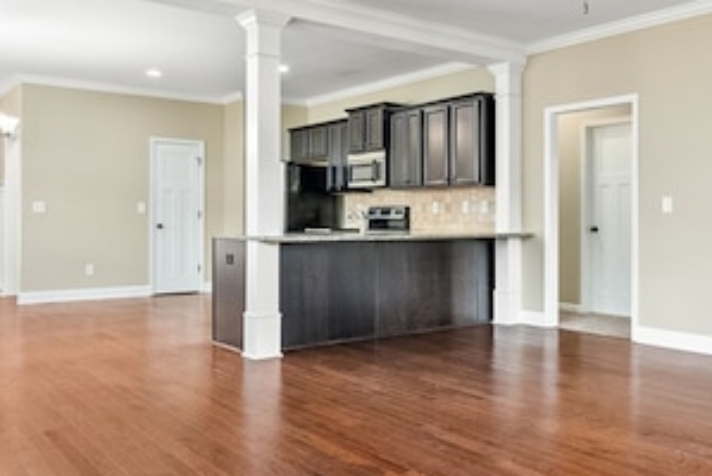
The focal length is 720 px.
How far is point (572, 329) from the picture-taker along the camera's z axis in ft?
21.1

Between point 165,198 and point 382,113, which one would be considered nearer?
point 382,113

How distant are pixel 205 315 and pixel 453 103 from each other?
335 cm

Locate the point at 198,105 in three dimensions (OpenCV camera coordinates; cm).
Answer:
(-207, -179, 1006)

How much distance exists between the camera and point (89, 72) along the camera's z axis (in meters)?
8.51

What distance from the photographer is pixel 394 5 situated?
5.52 m

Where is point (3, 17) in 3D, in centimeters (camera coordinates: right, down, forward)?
(-287, -182, 633)

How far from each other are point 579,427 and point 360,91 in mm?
6399

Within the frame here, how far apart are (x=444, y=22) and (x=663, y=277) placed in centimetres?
274

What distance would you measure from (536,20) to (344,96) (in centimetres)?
393

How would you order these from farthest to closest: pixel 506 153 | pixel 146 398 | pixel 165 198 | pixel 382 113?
1. pixel 165 198
2. pixel 382 113
3. pixel 506 153
4. pixel 146 398

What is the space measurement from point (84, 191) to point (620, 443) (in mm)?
7597

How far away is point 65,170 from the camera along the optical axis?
901 cm

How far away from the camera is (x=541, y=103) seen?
6.60 m

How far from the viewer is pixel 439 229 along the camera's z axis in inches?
315

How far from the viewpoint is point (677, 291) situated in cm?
538

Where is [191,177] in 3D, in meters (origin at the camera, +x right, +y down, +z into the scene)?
(-2.16, -0.82, 10.02)

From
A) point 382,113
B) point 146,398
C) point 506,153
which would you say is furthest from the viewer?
point 382,113

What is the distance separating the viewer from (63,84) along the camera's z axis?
8975 millimetres

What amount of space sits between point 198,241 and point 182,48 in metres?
3.45

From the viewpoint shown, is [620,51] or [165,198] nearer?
[620,51]

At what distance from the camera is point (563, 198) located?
782 cm

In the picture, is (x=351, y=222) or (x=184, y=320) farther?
(x=351, y=222)
